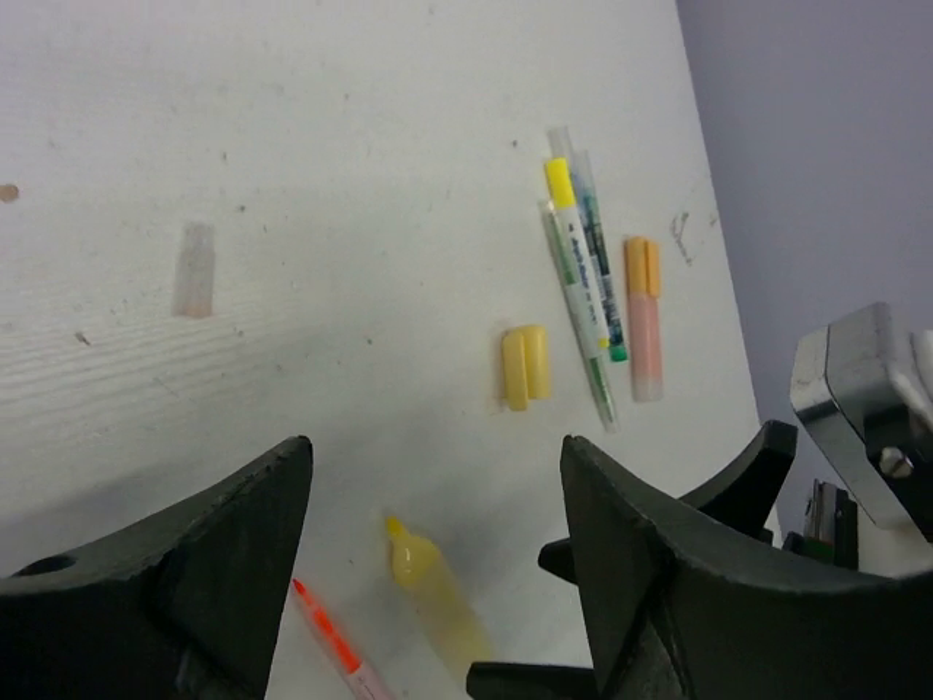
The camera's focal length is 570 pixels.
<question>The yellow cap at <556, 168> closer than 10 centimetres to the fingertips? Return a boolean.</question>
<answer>false</answer>
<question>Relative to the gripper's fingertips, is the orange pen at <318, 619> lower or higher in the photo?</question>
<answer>lower</answer>
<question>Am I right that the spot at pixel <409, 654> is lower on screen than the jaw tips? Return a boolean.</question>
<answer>true</answer>
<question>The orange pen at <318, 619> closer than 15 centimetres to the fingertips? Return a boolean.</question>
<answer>true</answer>
